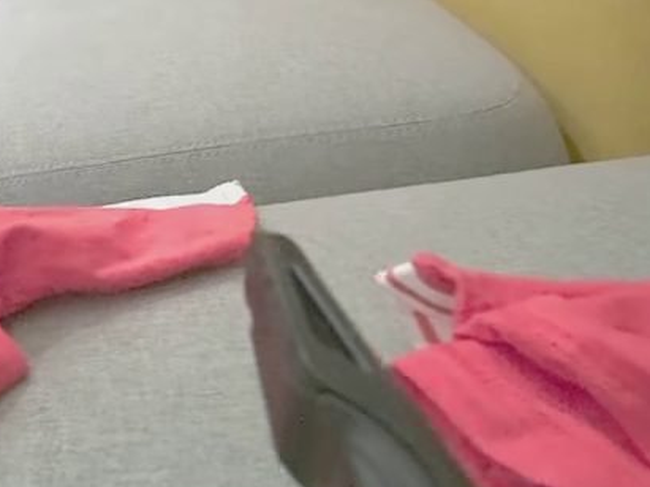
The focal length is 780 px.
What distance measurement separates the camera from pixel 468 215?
384 millimetres

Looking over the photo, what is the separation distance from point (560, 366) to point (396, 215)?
186mm

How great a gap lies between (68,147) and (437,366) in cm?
41.4

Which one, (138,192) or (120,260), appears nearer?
(120,260)

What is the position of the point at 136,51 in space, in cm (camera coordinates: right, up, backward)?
(-15.9, 16.8, -66.6)

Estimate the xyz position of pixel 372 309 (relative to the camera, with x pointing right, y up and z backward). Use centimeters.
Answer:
(1.6, -2.4, -30.6)

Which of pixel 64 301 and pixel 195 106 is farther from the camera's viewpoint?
pixel 195 106

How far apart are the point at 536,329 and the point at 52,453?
0.461ft

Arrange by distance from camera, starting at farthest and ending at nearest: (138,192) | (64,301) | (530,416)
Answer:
(138,192)
(64,301)
(530,416)

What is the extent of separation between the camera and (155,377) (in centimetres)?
26.9

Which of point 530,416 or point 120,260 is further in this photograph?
point 120,260

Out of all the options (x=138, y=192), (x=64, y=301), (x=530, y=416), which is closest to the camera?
(x=530, y=416)

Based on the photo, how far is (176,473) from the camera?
0.758ft

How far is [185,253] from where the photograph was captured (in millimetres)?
330

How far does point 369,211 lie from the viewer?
39.7cm

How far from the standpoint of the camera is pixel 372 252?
1.152 feet

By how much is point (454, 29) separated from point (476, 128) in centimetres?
15.4

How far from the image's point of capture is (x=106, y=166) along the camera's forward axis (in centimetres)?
55.6

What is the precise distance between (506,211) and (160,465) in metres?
0.22

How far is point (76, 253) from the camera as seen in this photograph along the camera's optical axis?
0.993 feet

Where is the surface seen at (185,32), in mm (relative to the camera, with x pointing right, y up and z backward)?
(-121, 190, -695)

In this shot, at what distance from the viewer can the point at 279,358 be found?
0.09 m
